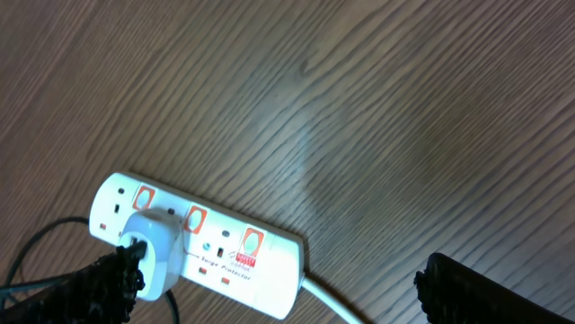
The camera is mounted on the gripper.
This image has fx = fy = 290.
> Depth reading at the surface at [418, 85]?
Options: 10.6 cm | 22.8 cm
22.8 cm
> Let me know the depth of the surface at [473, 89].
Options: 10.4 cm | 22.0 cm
22.0 cm
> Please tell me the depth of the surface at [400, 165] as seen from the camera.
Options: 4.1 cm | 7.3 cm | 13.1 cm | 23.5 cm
23.5 cm
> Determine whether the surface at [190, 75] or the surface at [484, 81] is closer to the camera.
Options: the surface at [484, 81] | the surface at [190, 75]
the surface at [484, 81]
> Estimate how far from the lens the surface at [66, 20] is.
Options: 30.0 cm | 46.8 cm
30.0 cm
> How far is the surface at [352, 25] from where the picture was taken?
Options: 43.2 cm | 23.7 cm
23.7 cm
